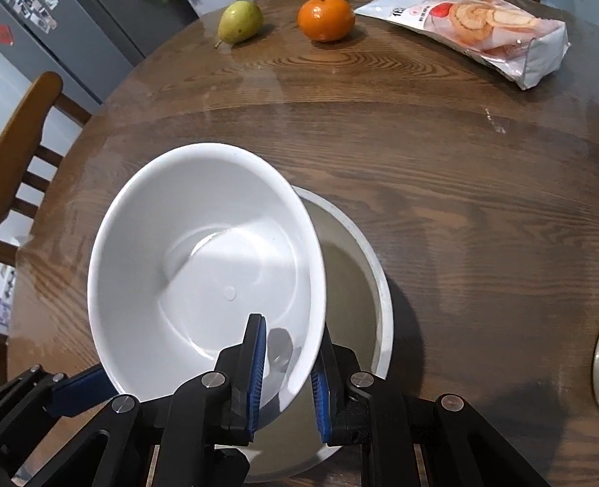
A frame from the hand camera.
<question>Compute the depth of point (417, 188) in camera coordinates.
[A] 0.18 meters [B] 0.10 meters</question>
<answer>[A] 0.18 meters</answer>
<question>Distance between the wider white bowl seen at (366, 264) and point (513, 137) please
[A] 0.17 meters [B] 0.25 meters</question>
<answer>[A] 0.17 meters</answer>
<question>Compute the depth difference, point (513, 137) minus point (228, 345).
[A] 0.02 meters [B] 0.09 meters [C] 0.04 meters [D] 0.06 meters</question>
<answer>[C] 0.04 meters</answer>
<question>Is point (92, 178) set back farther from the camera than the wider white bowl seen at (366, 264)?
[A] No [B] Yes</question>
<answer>[B] Yes</answer>
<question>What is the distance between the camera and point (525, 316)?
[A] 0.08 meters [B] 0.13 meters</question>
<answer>[B] 0.13 meters</answer>
